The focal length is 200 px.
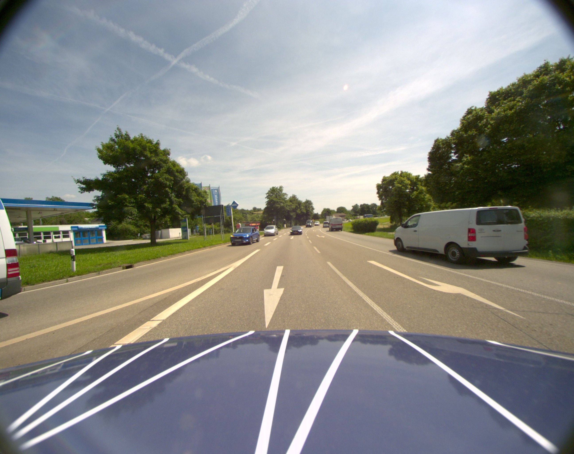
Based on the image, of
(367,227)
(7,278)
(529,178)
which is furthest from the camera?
(367,227)

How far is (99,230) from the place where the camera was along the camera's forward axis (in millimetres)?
40444

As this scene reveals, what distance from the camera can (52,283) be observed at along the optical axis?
726 cm

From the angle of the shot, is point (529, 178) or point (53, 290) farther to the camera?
point (529, 178)

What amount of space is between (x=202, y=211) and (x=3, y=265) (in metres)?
21.2

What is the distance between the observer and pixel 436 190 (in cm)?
1413

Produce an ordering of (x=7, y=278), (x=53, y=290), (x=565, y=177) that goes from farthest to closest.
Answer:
(x=565, y=177)
(x=53, y=290)
(x=7, y=278)

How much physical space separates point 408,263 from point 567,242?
5284mm

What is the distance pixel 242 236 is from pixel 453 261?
14640mm

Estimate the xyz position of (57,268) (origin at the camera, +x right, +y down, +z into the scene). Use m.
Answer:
(-11.12, 1.90, 9.72)

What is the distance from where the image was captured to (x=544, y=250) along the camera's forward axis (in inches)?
209

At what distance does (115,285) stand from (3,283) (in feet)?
10.4

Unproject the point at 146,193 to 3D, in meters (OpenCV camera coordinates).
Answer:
(-15.40, -3.84, 21.99)

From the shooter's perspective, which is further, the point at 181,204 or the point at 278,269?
the point at 181,204

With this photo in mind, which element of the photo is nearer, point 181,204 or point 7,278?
point 7,278

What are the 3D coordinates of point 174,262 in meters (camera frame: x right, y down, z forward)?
(-6.48, 1.87, 11.47)

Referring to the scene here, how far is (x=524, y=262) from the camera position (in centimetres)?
534

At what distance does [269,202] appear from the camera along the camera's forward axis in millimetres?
66886

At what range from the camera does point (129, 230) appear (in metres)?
57.1

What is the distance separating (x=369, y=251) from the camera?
449 inches

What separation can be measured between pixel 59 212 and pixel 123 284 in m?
27.1

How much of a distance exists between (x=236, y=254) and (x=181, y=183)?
13.3 metres

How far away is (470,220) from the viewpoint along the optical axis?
6236mm
